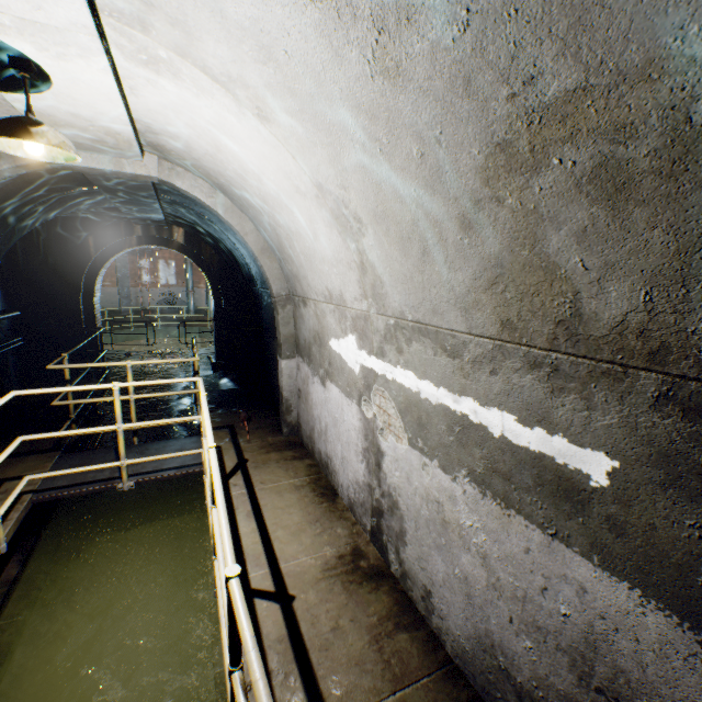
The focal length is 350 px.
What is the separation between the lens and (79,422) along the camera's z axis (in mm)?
5801

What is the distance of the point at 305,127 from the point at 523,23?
1386mm

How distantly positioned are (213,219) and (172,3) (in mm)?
5236

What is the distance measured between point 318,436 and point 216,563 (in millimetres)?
2105

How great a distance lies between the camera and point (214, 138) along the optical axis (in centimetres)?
302

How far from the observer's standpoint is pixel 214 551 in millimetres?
2801

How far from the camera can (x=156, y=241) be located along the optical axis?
409 inches

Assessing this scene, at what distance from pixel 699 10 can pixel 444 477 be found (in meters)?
2.24

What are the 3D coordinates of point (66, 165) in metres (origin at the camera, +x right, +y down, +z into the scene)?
(-3.13, -2.04, 3.86)

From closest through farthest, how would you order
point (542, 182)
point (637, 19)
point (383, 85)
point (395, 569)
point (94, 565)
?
point (637, 19)
point (542, 182)
point (383, 85)
point (395, 569)
point (94, 565)

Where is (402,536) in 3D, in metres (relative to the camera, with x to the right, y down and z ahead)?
(0.42, 1.54, 2.91)

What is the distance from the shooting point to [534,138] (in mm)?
1161

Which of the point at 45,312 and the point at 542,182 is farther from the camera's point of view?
the point at 45,312

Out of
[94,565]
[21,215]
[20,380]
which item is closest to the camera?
[94,565]

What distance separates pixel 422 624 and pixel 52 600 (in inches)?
156

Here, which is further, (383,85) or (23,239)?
(23,239)

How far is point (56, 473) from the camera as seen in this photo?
3904 mm

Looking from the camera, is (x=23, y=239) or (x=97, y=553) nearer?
(x=97, y=553)

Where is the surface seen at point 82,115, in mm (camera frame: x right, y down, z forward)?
(-2228, -1955, 2916)

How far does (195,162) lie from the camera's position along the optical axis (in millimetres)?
3883

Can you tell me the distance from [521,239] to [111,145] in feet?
13.6

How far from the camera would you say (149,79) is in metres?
2.45

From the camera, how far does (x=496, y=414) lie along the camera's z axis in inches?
74.0
